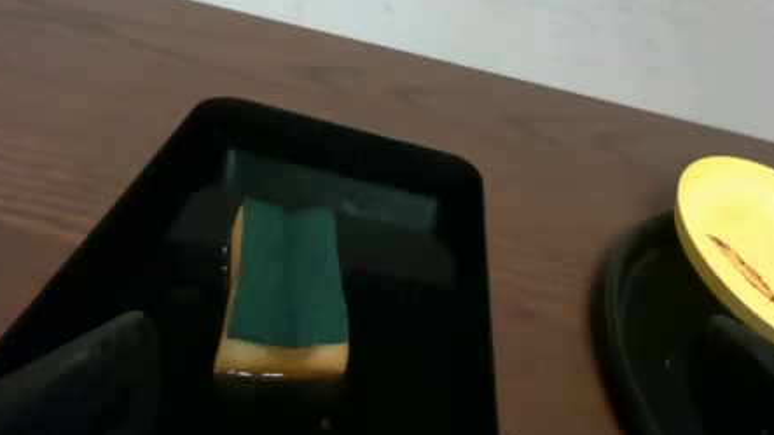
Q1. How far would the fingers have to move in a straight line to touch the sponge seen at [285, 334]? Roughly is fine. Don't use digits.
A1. Six inches

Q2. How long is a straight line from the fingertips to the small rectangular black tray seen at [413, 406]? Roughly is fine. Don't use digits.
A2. Seven inches

